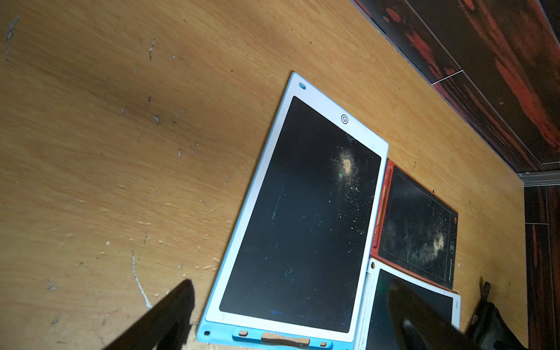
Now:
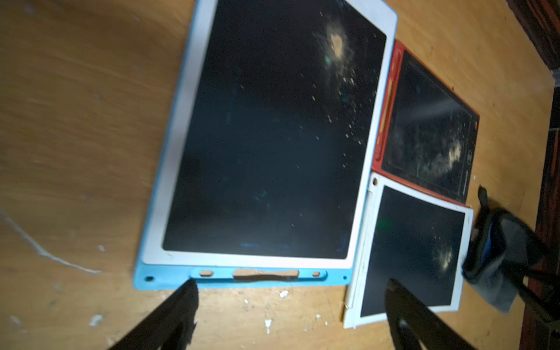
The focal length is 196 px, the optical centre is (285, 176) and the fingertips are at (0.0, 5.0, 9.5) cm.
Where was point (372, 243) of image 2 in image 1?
[370, 320]
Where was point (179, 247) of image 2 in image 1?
[230, 309]
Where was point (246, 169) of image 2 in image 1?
[281, 251]
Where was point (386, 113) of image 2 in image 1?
[381, 211]
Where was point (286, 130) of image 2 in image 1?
[309, 224]
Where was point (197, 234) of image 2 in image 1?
[242, 299]
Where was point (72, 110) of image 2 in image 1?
[186, 209]
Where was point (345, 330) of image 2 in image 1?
out of view
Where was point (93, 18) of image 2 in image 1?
[208, 156]
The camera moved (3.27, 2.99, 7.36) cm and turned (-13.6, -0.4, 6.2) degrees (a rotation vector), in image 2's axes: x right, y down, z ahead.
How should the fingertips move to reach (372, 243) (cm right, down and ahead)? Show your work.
Same point in image 1: (370, 320)
Lens distortion: small
With the camera's turn undone = (370, 320) rotated by (13.6, 0.4, -6.2) degrees = (372, 250)
Shift in y = 250 - 243 = 7 px, too small to triangulate
Depth ≈ 22.4 cm
Right of the camera ≈ 10.0 cm
Down from the camera ≈ 7.2 cm
Offset = (right, down, depth) - fingertips = (10.0, 7.2, 22.4) - (0.0, 5.0, 9.5) = (10.0, 2.2, 12.9) cm
Between the fingers? no
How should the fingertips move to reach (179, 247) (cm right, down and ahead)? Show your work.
Same point in image 1: (230, 309)
Lens distortion: small
With the camera's turn undone = (230, 309) rotated by (13.6, 0.4, -6.2) degrees = (248, 254)
Shift in x = 248 - 179 = 69 px
Pixels from centre = 248 - 285 = -37 px
Depth = (focal length · move right - pixels from centre · move ahead) / shift = (196 · 3.27 - (-37) · 7.36) / 69 = (640.92 - (-272.32)) / 69 = 913.24 / 69 = 13.2 cm
Right of the camera ≈ -7.1 cm
Down from the camera ≈ 4.5 cm
Offset = (right, down, depth) - fingertips = (-7.1, 4.5, 13.2) - (0.0, 5.0, 9.5) = (-7.1, -0.5, 3.7) cm
Between the fingers? no
